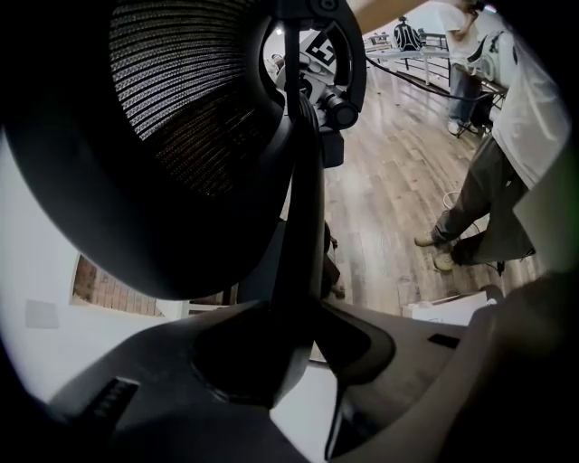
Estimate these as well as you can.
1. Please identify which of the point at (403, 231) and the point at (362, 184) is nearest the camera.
the point at (403, 231)
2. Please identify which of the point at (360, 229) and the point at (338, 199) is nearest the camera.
the point at (360, 229)
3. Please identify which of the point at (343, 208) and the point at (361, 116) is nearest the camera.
the point at (343, 208)
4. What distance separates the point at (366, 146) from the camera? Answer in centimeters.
approximately 133.5 cm
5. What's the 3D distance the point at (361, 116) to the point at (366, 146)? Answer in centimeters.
approximately 85.2 cm
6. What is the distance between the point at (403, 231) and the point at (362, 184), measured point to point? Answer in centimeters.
approximately 58.7 cm
